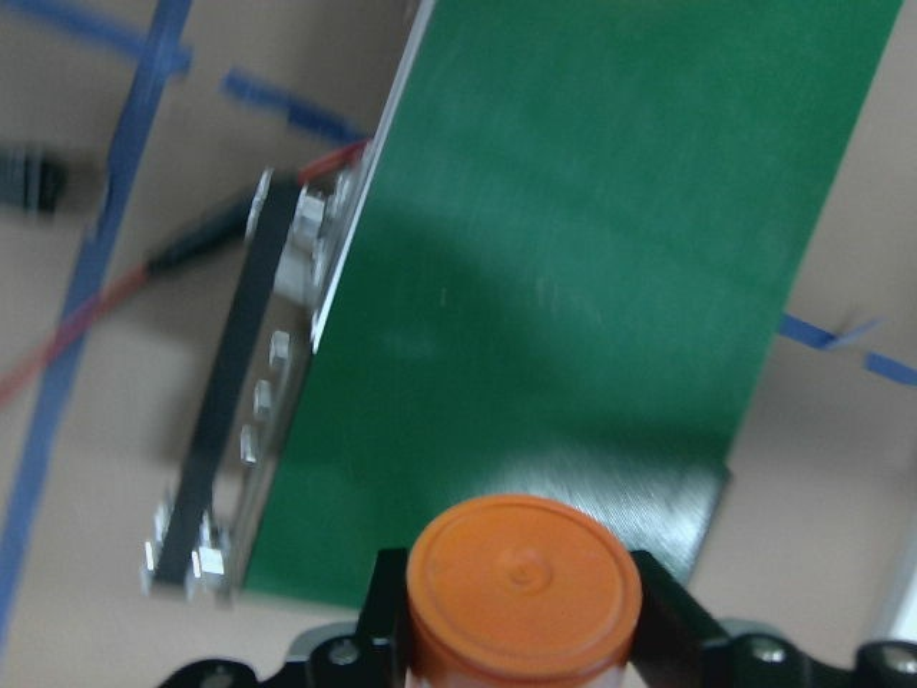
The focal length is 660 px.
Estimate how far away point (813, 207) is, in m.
0.23
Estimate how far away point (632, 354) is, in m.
0.22
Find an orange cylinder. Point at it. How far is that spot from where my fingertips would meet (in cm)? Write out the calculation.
Where the fingertips would meet: pixel (513, 584), depth ≈ 16.0 cm
Orange cylinder: pixel (523, 588), depth ≈ 12.7 cm
Ahead = object depth − fingertip depth = 12.7 − 16.0 = -3.3 cm
Right of the fingertips ≈ -0.1 cm
Down from the fingertips ≈ -1.1 cm
Straight-line distance = √(ahead² + right² + down²) = √((-3.3)² + (-0.1)² + (-1.1)²) = 3.5 cm
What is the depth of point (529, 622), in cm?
12.0
